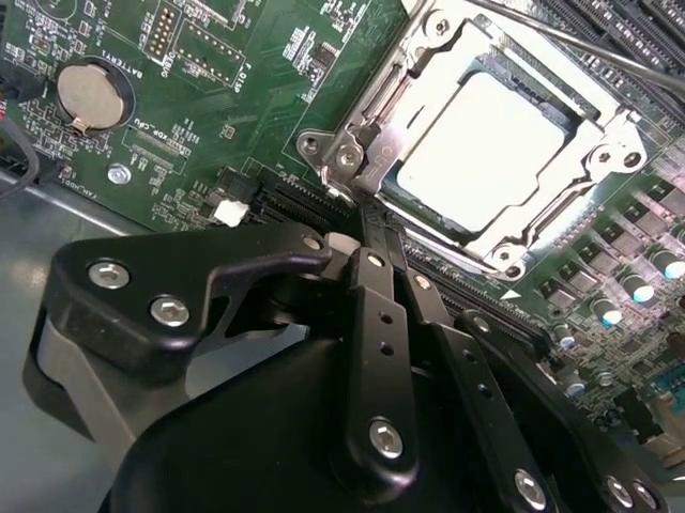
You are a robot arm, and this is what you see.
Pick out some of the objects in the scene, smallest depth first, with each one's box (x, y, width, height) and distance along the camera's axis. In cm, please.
- silver screw: [369, 420, 35, 40], 6.3 cm
- silver screw: [515, 469, 32, 42], 6.5 cm
- silver screw: [150, 297, 39, 30], 7.0 cm
- silver screw: [88, 262, 43, 28], 7.1 cm
- silver screw: [606, 476, 28, 32], 7.6 cm
- silver screw: [634, 481, 24, 29], 7.9 cm
- black memory slot: [544, 0, 141, 127], 11.9 cm
- green motherboard: [3, 0, 682, 414], 13.4 cm
- silver screw: [301, 137, 18, 18], 14.5 cm
- silver screw: [107, 164, 25, 21], 14.9 cm
- cylindrical capacitor: [650, 250, 35, 30], 15.6 cm
- cylindrical capacitor: [621, 275, 34, 29], 16.3 cm
- cylindrical capacitor: [591, 298, 31, 29], 16.9 cm
- cylindrical capacitor: [553, 324, 23, 27], 18.0 cm
- silver screw: [597, 372, 17, 16], 19.9 cm

